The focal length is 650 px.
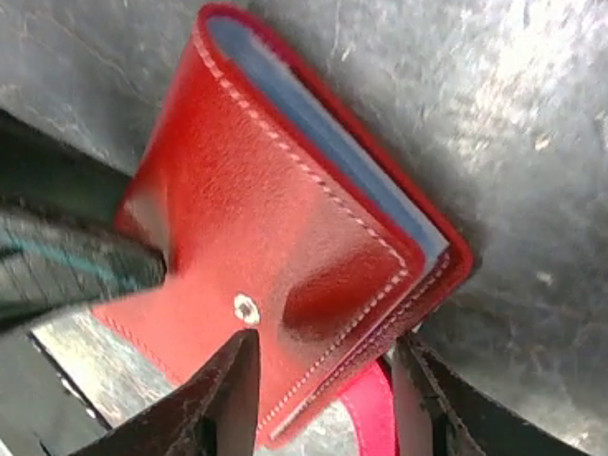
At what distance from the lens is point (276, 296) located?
0.490 ft

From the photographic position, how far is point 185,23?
163 millimetres

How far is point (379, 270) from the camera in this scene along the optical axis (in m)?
0.126

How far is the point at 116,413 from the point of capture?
0.273 metres

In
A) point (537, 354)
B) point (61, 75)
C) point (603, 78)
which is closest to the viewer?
point (603, 78)

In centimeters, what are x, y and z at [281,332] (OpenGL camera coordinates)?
(-0.5, -2.5, -15.4)

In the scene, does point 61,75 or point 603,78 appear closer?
point 603,78

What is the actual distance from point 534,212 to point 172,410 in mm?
73

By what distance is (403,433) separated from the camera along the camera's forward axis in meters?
0.122

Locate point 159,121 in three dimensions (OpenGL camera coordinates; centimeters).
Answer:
(-3.4, 2.5, -15.9)

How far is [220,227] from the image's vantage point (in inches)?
6.03

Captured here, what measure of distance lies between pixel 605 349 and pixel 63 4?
172 millimetres

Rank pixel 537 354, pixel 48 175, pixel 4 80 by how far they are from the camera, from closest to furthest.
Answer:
1. pixel 537 354
2. pixel 48 175
3. pixel 4 80

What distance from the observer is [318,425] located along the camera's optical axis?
0.183 metres

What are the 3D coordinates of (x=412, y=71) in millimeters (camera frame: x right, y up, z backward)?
(21, 30, -126)

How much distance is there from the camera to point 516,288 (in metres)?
0.126

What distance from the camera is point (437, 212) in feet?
0.428

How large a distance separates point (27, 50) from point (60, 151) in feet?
0.197

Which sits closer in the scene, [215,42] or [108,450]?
[108,450]

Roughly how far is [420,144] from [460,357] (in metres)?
0.048

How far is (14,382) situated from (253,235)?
9.47 inches

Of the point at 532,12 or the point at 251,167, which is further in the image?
the point at 251,167
